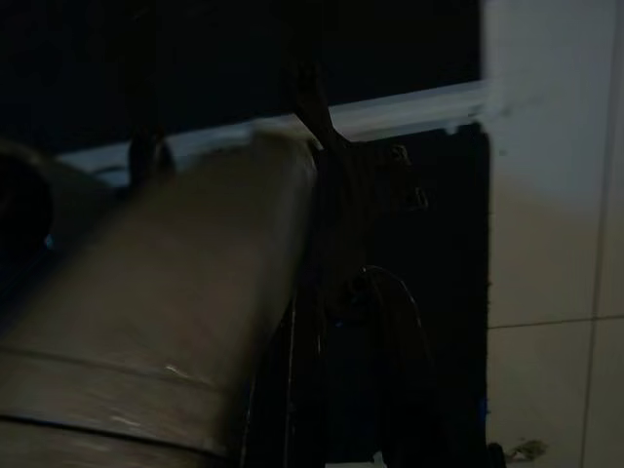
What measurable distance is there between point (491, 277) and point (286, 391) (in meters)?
0.601

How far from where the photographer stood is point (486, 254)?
590 mm

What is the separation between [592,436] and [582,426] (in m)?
0.027

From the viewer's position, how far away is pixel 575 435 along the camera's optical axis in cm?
68.9

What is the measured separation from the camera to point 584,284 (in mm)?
618

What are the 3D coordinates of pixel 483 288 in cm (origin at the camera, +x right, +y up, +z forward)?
(26.2, -9.0, 60.5)

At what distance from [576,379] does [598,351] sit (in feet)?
0.195

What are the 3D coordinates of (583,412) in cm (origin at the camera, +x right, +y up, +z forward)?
(46.7, -31.6, 68.0)

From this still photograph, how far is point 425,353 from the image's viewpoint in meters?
0.077

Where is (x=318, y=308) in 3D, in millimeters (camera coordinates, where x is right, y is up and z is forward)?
(1, -19, 93)

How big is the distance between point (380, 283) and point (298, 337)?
2.2 cm

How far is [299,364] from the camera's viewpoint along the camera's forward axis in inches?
2.99

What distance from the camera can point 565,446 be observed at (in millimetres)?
694

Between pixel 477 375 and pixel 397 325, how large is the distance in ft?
2.156

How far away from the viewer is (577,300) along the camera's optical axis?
0.625 meters

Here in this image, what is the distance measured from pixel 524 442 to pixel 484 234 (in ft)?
1.312

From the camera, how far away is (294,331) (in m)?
0.084

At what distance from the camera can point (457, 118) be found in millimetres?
538
